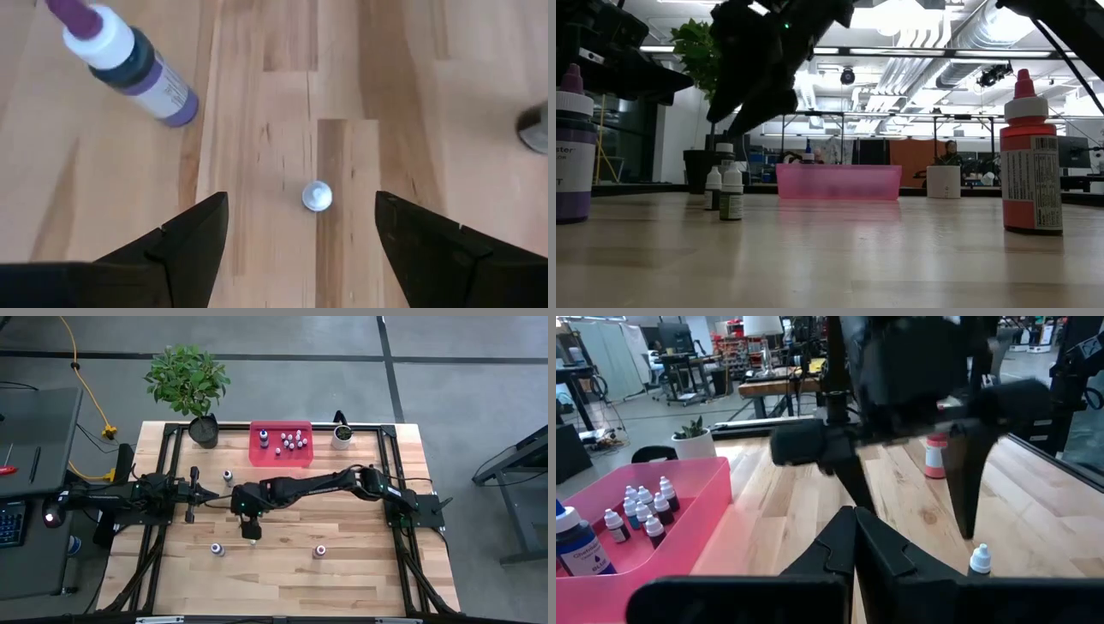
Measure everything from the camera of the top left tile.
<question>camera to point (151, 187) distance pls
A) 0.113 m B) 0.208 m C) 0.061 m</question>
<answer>B</answer>
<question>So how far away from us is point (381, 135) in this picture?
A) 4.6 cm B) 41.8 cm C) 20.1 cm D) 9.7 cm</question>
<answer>C</answer>
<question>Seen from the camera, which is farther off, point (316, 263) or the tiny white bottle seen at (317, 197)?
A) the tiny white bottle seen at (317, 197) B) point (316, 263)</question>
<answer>B</answer>
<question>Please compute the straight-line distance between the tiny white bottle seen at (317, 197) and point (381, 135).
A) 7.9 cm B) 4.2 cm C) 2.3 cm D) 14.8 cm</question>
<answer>A</answer>
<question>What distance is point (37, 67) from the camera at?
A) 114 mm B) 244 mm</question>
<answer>B</answer>
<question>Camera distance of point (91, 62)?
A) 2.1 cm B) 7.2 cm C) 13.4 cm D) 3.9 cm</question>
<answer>C</answer>
